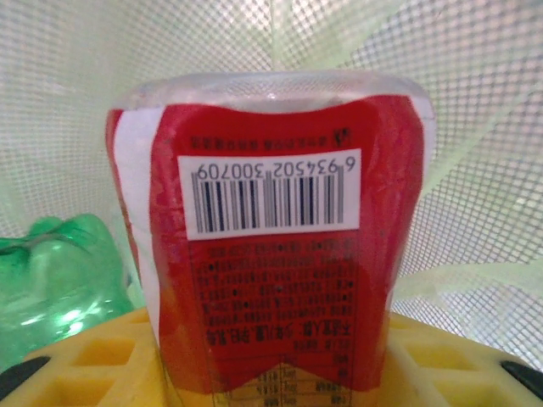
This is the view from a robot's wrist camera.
**Question:** What's the depth to the green bottle at 58,276 (cm)? No need to be exact. Spell it out.
**Answer:** Thirteen centimetres

**Question:** Report the depth value at the spot at pixel 56,326. Use cm. No need to be exact. Spell it out.
**Answer:** Thirteen centimetres

**Question:** Q: distance between the red-labelled bottle at 271,246 and the bin at 474,127 (cm)? No need to be exact. Spell it out.
**Answer:** Nine centimetres

**Question:** Report the depth difference of the spot at pixel 43,302 with respect to the red-labelled bottle at 271,246. Use cm. No need to be exact. Spell it out.
**Answer:** Eight centimetres

**Question:** If you stretched a string from the green bottle at 58,276 straight to the spot at pixel 161,55, how long would it be (cm)? No need to be exact. Spell it out.
**Answer:** Ten centimetres

**Question:** Where along the depth axis is the spot at pixel 161,55, counting from the camera (cm)? No need to be exact. Spell it out.
**Answer:** Thirteen centimetres

**Question:** How much distance separates the camera from the bin at 474,127 (cm)? No need to be exact. Spell it out.
**Answer:** Eleven centimetres

**Question:** When you look at this photo, can you tell me which of the two, the spot at pixel 397,68 or the spot at pixel 71,228, is positioned farther away from the camera that took it?
**Answer:** The spot at pixel 71,228

